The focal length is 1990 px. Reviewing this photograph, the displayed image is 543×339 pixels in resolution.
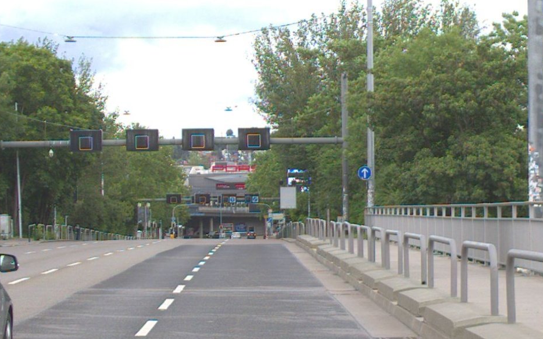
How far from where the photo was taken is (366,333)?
927 inches

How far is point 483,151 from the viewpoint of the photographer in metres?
77.3

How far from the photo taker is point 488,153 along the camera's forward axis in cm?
7766

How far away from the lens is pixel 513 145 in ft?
255

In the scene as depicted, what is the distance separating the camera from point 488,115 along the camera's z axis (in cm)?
7996

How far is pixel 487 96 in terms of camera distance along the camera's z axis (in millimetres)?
78062
